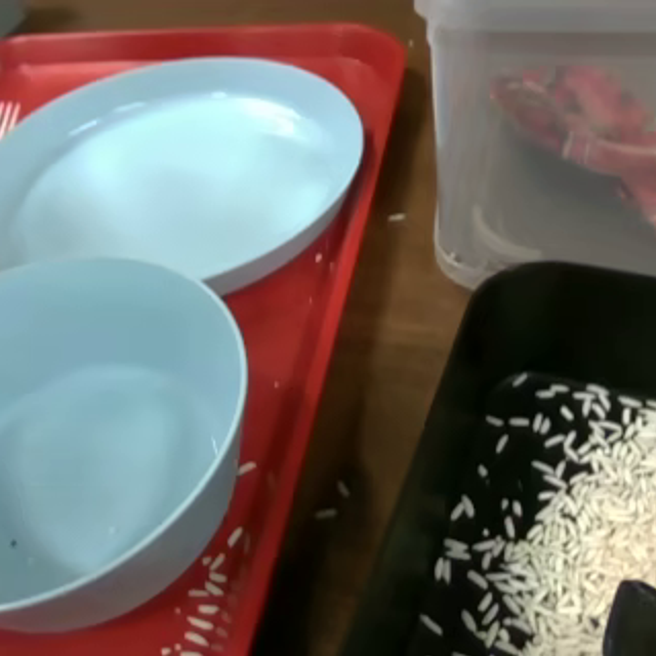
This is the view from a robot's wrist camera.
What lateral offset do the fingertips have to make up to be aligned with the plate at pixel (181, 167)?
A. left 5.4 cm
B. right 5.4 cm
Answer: A
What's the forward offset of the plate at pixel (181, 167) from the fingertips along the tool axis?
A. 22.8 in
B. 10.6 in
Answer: B
